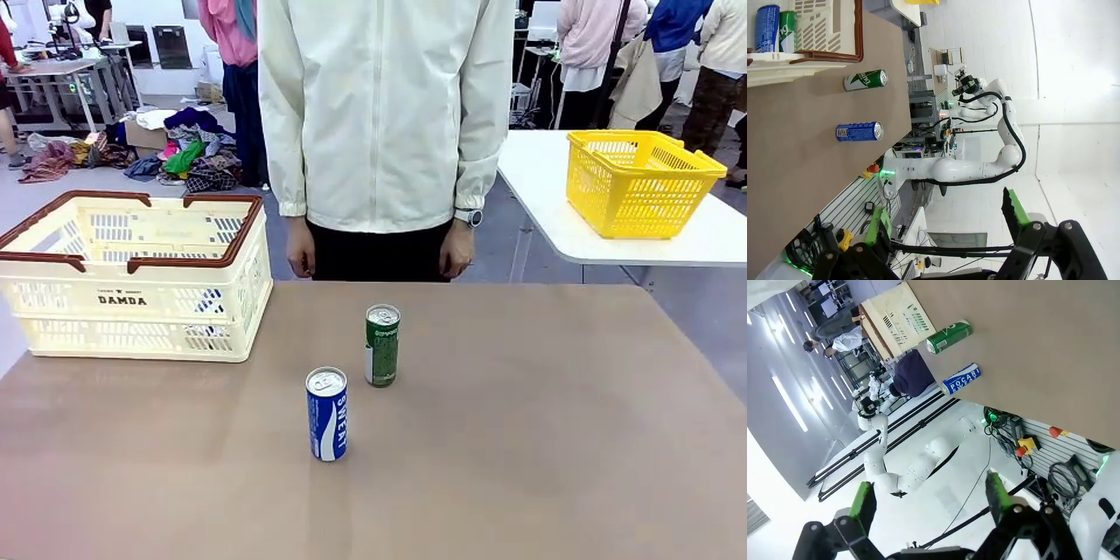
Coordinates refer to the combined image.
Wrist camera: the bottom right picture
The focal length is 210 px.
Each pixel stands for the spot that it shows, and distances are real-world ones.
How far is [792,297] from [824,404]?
19.276ft

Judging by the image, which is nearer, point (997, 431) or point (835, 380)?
point (997, 431)

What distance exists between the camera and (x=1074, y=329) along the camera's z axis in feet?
0.875

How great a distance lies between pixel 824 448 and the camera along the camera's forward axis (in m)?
3.327

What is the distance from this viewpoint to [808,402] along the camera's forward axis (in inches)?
149.60

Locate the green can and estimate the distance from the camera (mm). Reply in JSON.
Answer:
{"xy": [948, 336], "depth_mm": 537}

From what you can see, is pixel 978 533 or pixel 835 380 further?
pixel 835 380

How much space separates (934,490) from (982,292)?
4.201 feet

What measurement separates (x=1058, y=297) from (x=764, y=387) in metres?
3.498

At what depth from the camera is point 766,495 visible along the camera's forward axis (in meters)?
1.660

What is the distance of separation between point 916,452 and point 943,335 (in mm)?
1260

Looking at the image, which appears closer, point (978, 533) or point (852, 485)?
point (978, 533)

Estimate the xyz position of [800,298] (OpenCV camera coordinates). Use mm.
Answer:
(-5430, -5173, 6271)

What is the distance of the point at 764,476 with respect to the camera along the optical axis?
1.704m

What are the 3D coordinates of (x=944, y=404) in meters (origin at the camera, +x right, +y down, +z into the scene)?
(0.099, -0.173, 1.797)

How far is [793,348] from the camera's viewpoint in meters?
4.418

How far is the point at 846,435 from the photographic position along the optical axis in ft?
15.874

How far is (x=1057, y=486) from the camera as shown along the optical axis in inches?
34.56
